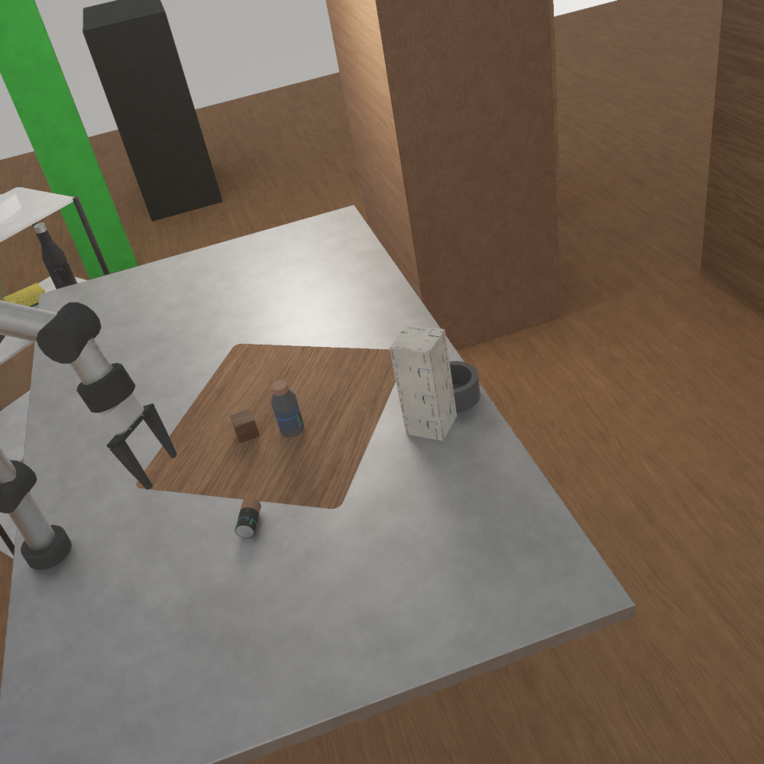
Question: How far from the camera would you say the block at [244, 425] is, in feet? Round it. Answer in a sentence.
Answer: In this image, the depth of the block at [244, 425] is roughly 5 ft.

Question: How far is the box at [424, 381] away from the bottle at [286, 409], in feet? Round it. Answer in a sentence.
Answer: The direct distance between the box at [424, 381] and the bottle at [286, 409] works out to 1 ft.

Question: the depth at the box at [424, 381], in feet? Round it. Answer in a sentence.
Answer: The camera's distance to the box at [424, 381] comes out to 5 ft.

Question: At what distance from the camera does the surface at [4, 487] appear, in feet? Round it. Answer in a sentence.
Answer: The estimated depth of the surface at [4, 487] from the camera is 4 ft.

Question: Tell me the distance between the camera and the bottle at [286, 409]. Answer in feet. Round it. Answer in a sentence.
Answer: The estimated depth of the bottle at [286, 409] from the camera is 5 ft.

